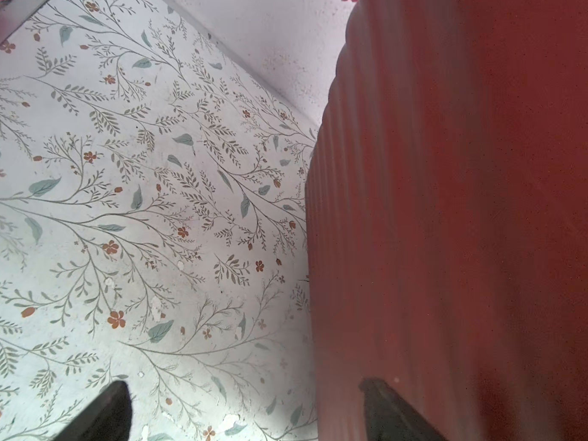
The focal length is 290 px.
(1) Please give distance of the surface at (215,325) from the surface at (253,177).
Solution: about 22.4 cm
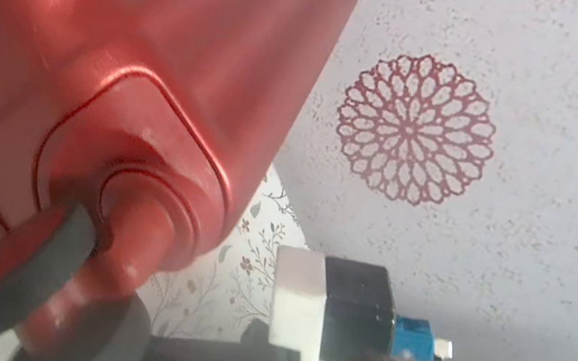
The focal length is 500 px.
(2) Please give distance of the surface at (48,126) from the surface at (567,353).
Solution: about 65.2 cm
